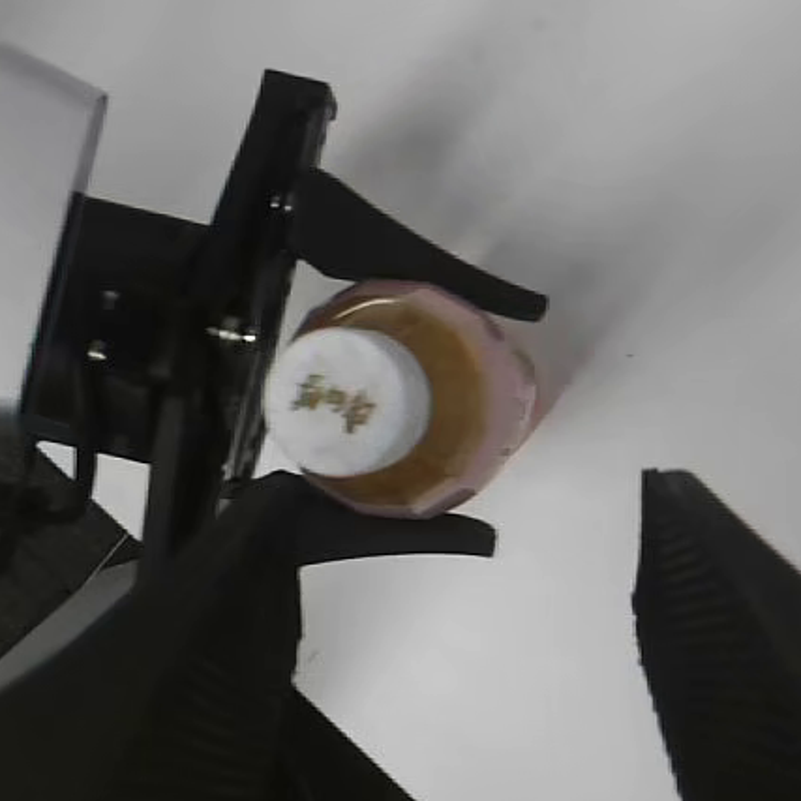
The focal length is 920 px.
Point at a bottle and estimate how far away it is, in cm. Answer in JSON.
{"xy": [402, 398], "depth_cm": 17.5}
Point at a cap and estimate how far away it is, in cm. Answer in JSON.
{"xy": [347, 398], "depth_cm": 17.3}
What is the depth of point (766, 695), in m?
0.076
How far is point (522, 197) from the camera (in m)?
0.396
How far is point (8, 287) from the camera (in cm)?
16.3
